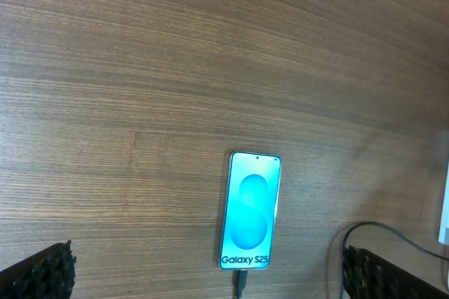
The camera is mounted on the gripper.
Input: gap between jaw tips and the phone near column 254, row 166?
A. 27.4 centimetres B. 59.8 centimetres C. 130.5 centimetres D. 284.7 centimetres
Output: A.
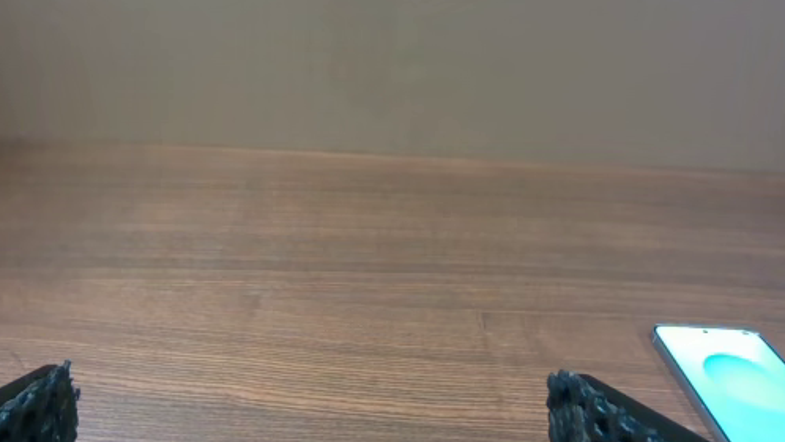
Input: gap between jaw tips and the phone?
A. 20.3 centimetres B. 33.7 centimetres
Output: B.
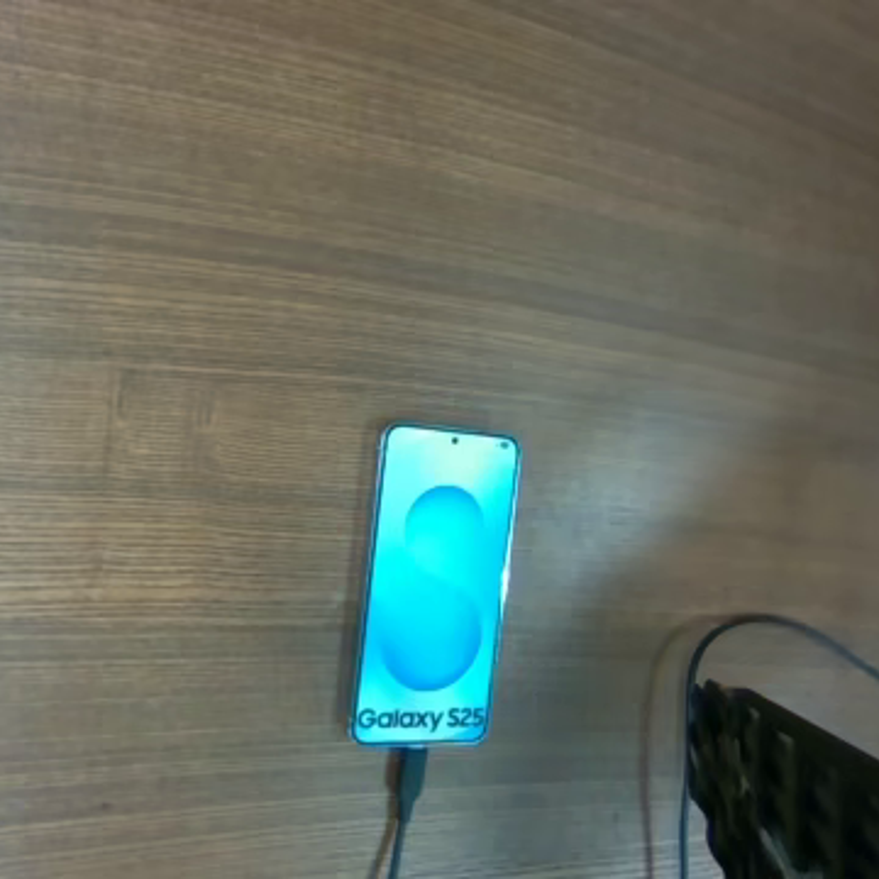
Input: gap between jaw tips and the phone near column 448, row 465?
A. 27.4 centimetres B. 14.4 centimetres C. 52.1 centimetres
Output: A.
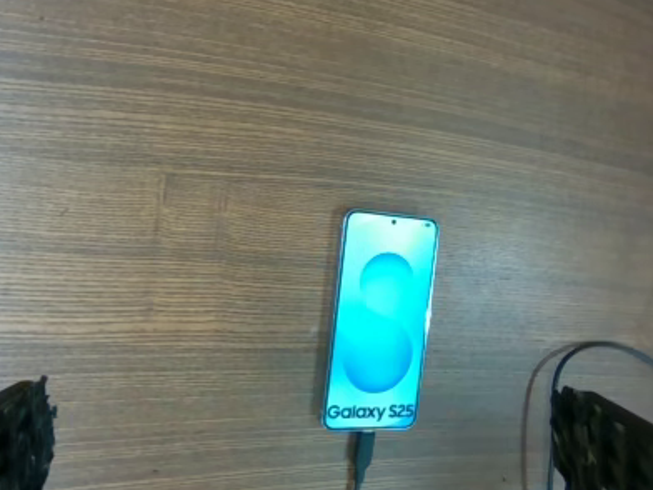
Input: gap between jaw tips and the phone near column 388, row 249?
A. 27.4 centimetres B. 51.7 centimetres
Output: A.
